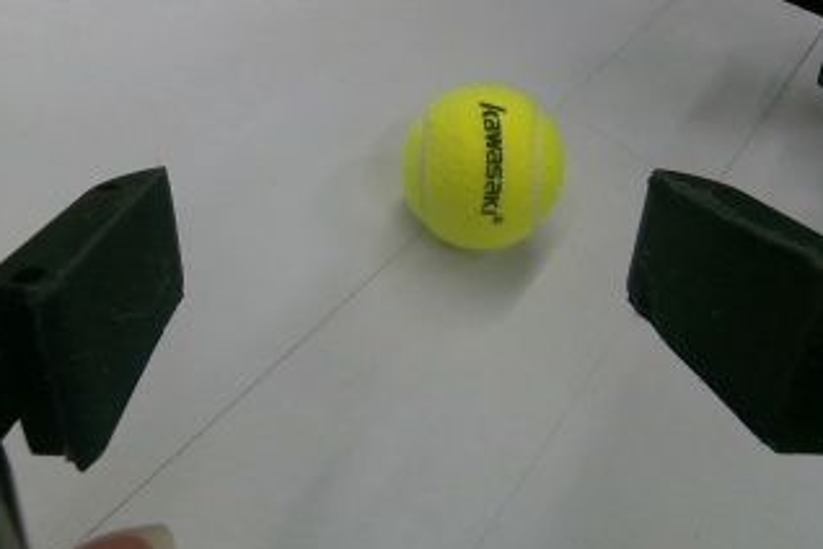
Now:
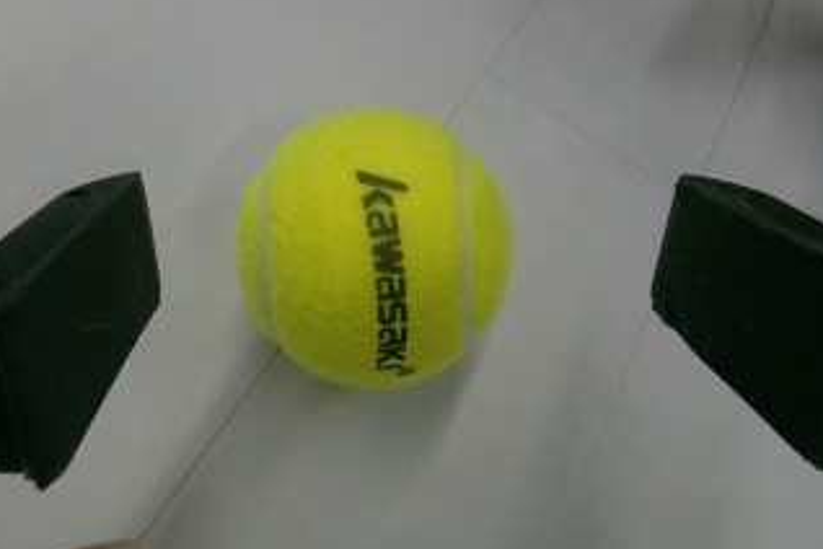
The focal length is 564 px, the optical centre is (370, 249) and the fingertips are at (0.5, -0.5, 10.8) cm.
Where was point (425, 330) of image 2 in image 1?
[511, 188]
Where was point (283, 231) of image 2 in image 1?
[437, 130]
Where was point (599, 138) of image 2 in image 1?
[638, 154]
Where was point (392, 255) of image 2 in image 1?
[496, 140]
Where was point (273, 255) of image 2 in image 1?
[430, 143]
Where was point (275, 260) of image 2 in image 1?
[432, 146]
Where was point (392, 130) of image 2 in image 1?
[498, 88]
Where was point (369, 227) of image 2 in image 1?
[485, 126]
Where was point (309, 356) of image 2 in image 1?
[442, 204]
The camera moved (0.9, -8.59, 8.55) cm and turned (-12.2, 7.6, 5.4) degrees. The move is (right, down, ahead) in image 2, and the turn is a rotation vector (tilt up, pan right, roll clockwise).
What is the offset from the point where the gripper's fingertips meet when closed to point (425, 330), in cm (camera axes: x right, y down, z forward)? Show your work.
Same point in image 1: (511, 188)
Lens distortion: small
With the camera's turn undone = (511, 188) rotated by (12.2, -7.6, -5.4) degrees = (426, 55)
Shift in y = 55 - 330 = -275 px
Pixels from centre = 55 - 249 = -194 px
Depth = (focal length * move down - pixels from centre * move ahead) / shift = (564 * (-8.59) - (-194) * 8.55) / (-275) = (-4844.76 - (-1658.7)) / (-275) = -3186.06 / (-275) = 11.6 cm
Right of the camera = (x - centre x) * depth / focal length = (425 - 370) * 11.6 / 564 = 1.1 cm
Down from the camera = (y - centre y) * depth / focal length = (330 - 249) * 11.6 / 564 = 1.7 cm
From the fingertips = (right, down, depth) - fingertips = (1.1, 1.7, 11.6) - (0.5, -0.5, 10.8) = (0.6, 2.2, 0.8) cm
If I closed now, would that point be between the fingertips? no
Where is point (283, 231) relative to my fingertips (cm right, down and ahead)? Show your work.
Same point in image 1: (437, 130)
Lens distortion: small
With the camera's turn undone = (437, 130) rotated by (12.2, -7.6, -5.4) degrees = (346, -5)
Shift in y = -5 - 231 = -236 px
Pixels from centre = -5 - 249 = -254 px
Depth = (focal length * move down - pixels from centre * move ahead) / shift = (564 * (-8.59) - (-254) * 8.55) / (-236) = (-4844.76 - (-2171.7)) / (-236) = -2673.06 / (-236) = 11.3 cm
Right of the camera = (x - centre x) * depth / focal length = (283 - 370) * 11.3 / 564 = -1.7 cm
Down from the camera = (y - centre y) * depth / focal length = (231 - 249) * 11.3 / 564 = -0.4 cm
From the fingertips = (right, down, depth) - fingertips = (-1.7, -0.4, 11.3) - (0.5, -0.5, 10.8) = (-2.2, 0.1, 0.5) cm
If I closed now, would that point be between the fingertips? maybe
